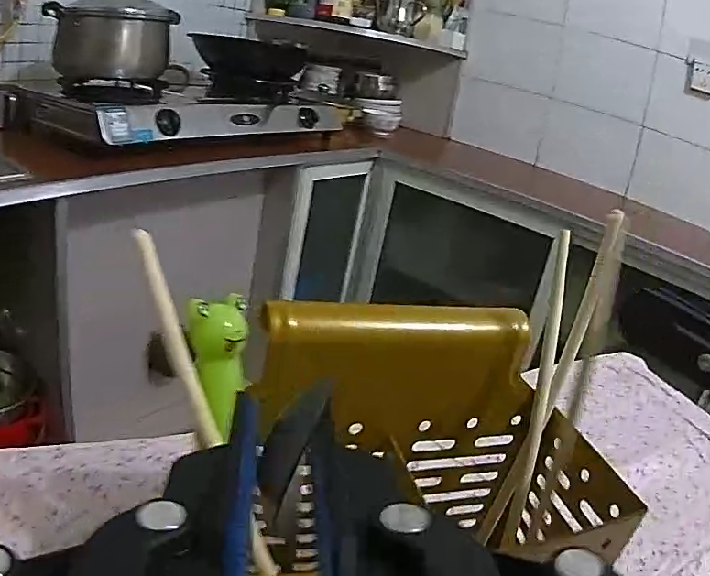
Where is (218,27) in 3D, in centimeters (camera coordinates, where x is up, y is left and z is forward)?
(80.4, 40.2, 157.5)

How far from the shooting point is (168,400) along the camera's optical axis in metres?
1.234

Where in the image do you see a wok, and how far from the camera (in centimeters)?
(249, 53), 124.2 centimeters

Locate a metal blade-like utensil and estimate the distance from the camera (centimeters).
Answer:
(290, 447), 11.7 centimeters

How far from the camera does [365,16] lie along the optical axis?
5.541 feet

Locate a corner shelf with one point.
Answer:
[358, 35]

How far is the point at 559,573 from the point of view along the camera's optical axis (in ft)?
0.217

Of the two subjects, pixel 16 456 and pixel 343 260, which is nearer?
pixel 16 456

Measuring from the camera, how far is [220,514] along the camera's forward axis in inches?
3.07

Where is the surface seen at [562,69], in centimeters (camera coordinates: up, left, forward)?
(70.0, -69.4, 167.1)

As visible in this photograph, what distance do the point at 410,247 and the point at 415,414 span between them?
1324 mm

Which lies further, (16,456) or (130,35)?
(130,35)

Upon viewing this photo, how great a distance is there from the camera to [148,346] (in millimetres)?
1121

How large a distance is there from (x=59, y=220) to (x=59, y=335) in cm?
21.4

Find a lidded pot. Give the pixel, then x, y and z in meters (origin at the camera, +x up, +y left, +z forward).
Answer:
(112, 39), at (0.465, 0.441, 0.912)

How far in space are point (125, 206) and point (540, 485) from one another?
869 mm

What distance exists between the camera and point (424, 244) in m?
1.497

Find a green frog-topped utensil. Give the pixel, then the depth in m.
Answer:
[222, 346], 0.171 m

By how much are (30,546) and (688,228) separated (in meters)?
1.701

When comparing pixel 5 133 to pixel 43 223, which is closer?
pixel 43 223

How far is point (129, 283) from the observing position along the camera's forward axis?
1003 millimetres

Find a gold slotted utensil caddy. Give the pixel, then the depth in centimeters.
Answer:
[474,419], 22.6 centimeters

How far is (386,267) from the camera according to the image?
157.1cm
